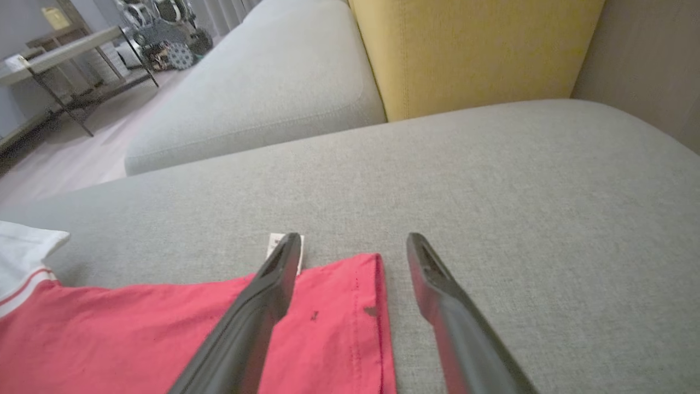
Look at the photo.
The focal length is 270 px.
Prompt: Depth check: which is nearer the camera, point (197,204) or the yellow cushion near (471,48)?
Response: point (197,204)

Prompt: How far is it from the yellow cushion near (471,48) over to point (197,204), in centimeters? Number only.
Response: 41.6

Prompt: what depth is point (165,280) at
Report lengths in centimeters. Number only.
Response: 22.7

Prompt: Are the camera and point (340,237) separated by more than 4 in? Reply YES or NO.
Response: YES

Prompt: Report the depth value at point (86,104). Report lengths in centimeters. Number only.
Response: 199.6

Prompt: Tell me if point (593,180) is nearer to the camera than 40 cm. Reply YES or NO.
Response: YES

